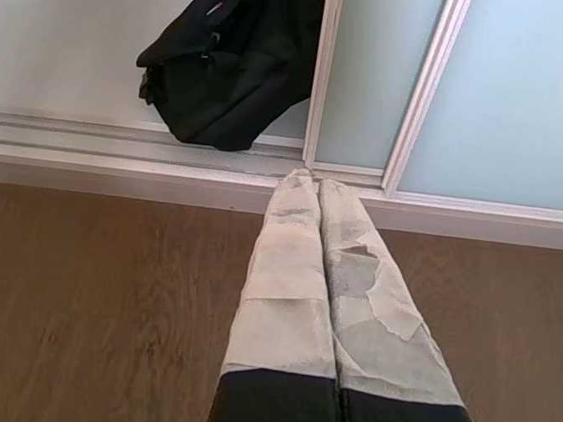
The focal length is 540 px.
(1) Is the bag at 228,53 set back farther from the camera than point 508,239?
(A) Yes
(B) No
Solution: (B) No
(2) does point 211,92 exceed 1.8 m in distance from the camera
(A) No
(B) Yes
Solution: (A) No
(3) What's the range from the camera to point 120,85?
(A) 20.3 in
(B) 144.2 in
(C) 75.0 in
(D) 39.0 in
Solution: (D) 39.0 in
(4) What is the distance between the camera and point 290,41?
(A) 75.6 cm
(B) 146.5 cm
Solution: (A) 75.6 cm
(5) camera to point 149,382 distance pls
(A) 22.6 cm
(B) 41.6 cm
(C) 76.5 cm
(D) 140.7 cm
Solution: (C) 76.5 cm
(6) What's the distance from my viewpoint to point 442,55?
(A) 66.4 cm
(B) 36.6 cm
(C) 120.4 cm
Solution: (A) 66.4 cm
